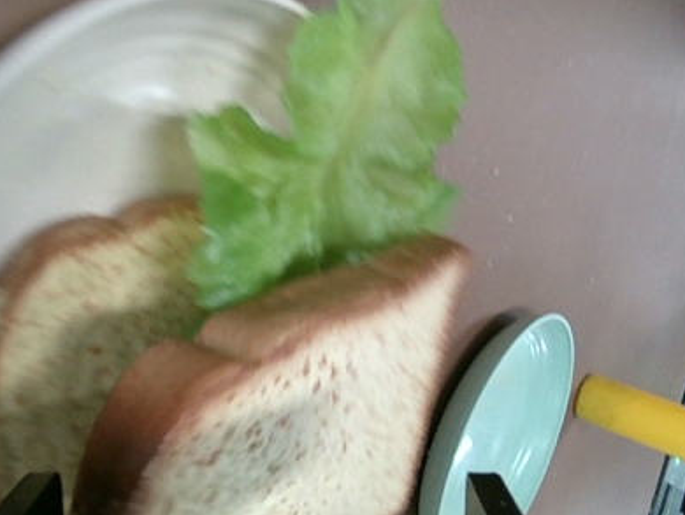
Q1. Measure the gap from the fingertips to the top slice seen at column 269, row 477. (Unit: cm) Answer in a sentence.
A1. The gap between the jaw tips and the top slice seen at column 269, row 477 is about 0.9 centimeters.

